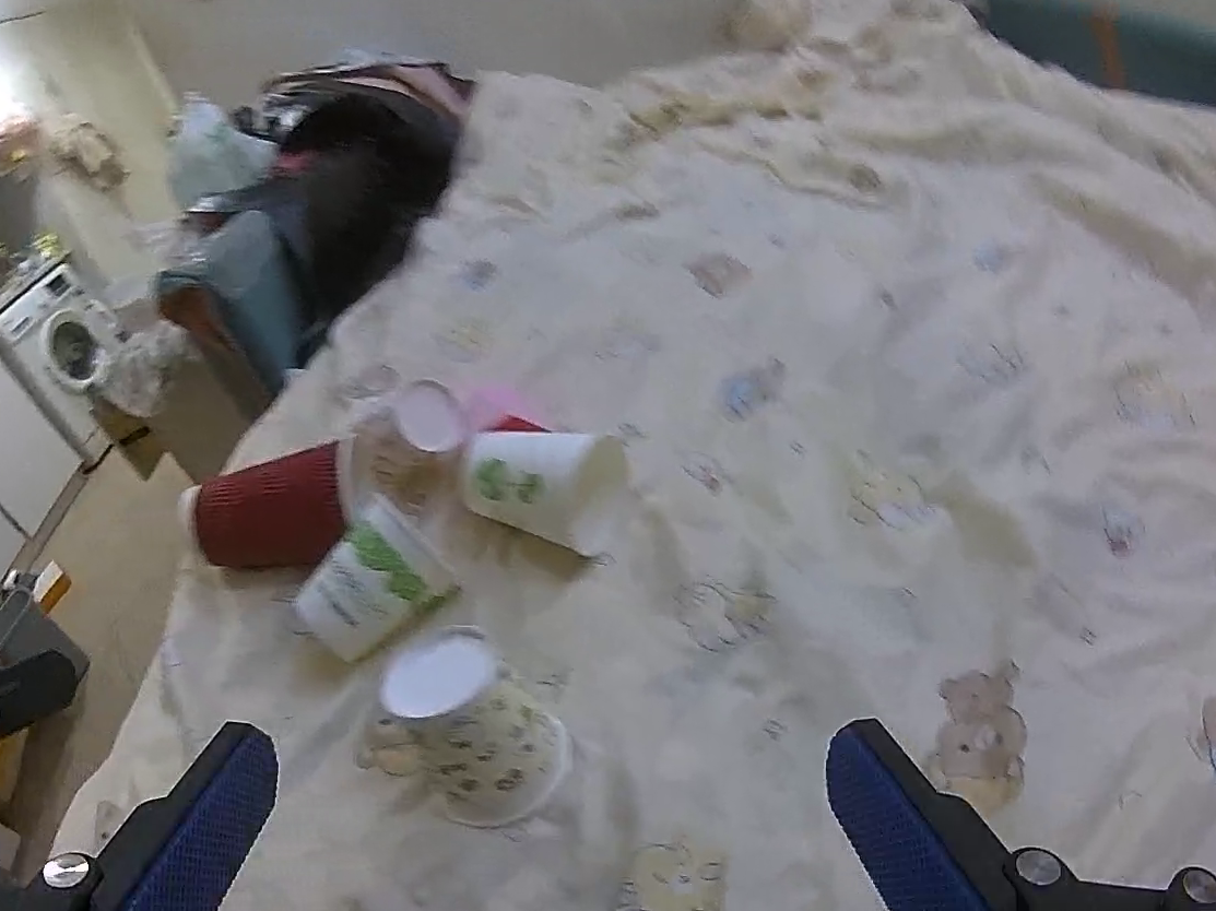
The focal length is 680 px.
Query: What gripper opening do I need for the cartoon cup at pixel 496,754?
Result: about 0.2 ft
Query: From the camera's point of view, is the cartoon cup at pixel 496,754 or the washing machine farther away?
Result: the washing machine
